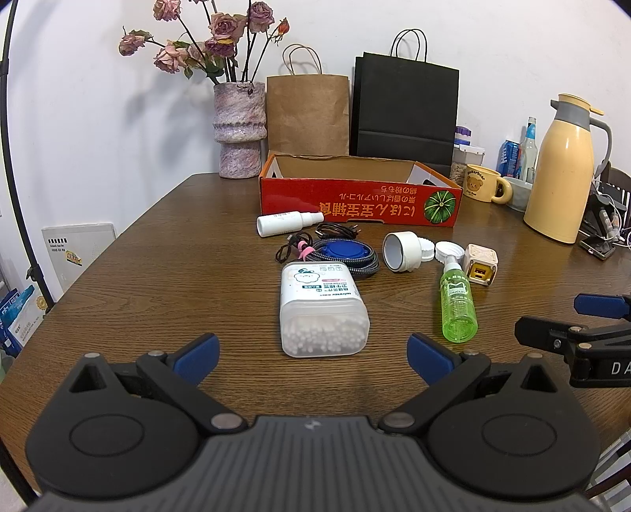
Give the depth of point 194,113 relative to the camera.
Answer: 69.8 centimeters
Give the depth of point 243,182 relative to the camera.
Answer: 66.7 centimeters
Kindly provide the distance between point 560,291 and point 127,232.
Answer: 67.2 centimeters
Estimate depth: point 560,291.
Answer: 30.8 centimeters
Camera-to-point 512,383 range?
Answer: 6.6 centimeters
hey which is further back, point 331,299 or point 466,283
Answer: point 466,283
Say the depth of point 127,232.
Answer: 41.3 centimeters
